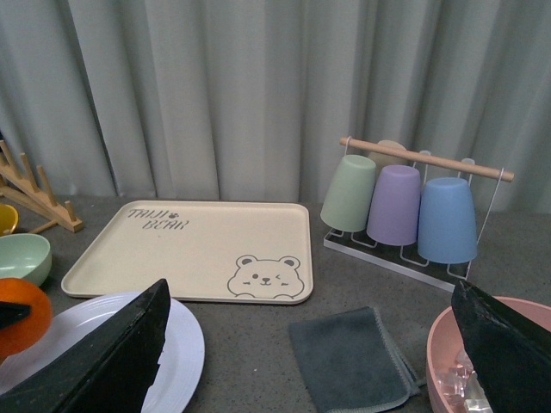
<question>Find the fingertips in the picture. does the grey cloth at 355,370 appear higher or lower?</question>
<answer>Lower.</answer>
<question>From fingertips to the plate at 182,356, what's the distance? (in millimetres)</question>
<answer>334 millimetres.</answer>
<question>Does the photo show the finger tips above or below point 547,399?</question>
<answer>Above.</answer>
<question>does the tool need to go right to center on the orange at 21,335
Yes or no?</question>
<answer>No.</answer>
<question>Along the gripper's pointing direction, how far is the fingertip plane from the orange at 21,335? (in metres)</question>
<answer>0.159 metres.</answer>
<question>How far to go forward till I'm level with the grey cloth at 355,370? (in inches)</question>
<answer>6.5 inches.</answer>
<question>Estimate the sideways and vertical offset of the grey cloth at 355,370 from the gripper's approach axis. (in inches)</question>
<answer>Right: 3.2 inches, then down: 10.9 inches.</answer>
